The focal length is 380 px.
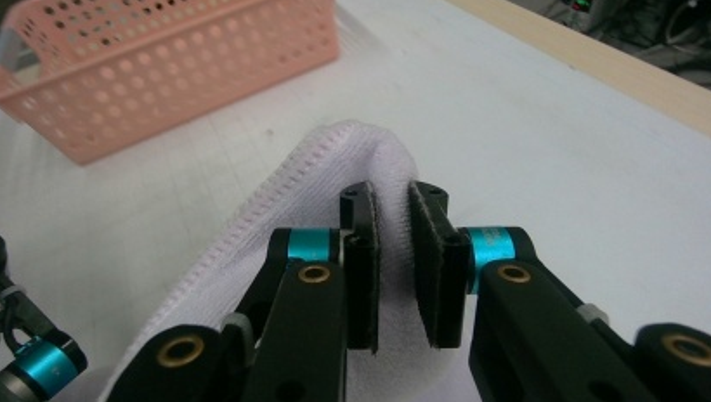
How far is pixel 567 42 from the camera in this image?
0.36 meters

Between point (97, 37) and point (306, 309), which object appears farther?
point (97, 37)

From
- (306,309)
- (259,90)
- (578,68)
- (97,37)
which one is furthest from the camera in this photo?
(97,37)

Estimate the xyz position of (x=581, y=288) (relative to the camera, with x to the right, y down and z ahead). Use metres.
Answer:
(0.121, 0.047, 0.201)

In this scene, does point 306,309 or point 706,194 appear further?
point 706,194

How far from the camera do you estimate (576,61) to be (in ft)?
1.08

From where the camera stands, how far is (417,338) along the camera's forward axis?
11.3 cm

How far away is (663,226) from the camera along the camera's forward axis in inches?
8.50

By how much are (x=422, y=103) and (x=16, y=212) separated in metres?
0.35

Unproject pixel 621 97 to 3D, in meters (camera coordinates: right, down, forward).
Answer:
(0.201, -0.078, 0.285)

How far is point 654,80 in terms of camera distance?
30.8cm

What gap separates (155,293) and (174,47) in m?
0.20

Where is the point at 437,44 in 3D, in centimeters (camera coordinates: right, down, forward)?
(8.1, -15.4, 36.9)

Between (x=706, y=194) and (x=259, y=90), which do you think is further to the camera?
(x=259, y=90)

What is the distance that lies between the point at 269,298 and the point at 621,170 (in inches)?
10.14

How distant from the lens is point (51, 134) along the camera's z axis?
30.3 centimetres

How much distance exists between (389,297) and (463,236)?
3.8cm

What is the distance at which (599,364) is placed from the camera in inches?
1.96

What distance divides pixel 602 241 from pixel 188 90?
0.33 meters

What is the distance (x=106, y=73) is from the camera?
291 mm

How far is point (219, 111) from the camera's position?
1.160 ft

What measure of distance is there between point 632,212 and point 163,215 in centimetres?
31.5

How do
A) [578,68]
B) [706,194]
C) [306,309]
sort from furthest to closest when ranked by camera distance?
[578,68] → [706,194] → [306,309]
